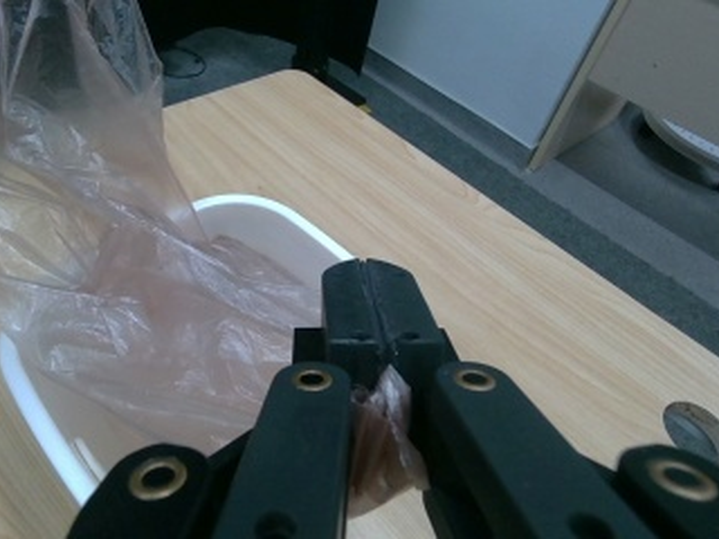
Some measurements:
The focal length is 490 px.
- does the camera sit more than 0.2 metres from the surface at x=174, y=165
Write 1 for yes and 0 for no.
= 1
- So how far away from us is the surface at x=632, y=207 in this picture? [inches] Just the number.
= 61.6
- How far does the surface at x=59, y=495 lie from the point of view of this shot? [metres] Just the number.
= 0.260
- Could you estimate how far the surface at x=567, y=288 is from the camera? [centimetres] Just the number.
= 44.3
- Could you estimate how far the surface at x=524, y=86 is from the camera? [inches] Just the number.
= 58.8
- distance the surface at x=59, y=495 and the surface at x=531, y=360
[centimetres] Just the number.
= 32.9
